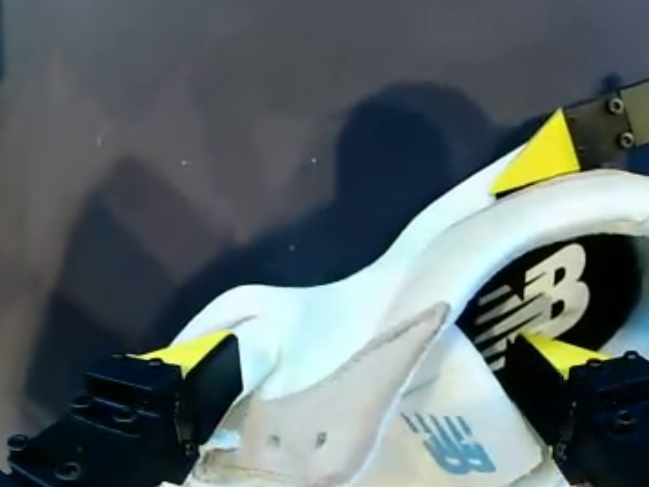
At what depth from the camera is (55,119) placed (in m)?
0.182

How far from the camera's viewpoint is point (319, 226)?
17.1 centimetres

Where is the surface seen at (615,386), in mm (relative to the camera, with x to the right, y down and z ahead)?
(60, 34, 61)

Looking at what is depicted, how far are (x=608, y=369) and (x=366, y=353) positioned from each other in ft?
0.189

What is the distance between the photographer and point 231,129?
169 mm

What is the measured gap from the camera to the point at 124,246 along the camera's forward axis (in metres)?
0.187

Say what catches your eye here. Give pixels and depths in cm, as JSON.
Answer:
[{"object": "tongue", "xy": [346, 404], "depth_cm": 7.7}, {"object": "dark insole", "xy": [553, 295], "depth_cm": 12.3}]

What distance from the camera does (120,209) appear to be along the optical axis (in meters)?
0.183

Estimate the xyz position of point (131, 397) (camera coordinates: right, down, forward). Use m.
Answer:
(-0.044, 0.036, 0.074)

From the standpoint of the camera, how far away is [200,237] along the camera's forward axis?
179 millimetres

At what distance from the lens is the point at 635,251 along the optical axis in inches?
4.38

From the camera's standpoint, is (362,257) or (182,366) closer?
(182,366)

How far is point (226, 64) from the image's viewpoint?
16.4 centimetres

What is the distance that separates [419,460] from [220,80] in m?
0.170

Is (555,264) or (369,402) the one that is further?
(555,264)

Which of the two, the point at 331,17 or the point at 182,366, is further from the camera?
the point at 331,17

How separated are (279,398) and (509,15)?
18.3 centimetres

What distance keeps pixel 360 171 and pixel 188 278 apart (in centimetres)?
9.9
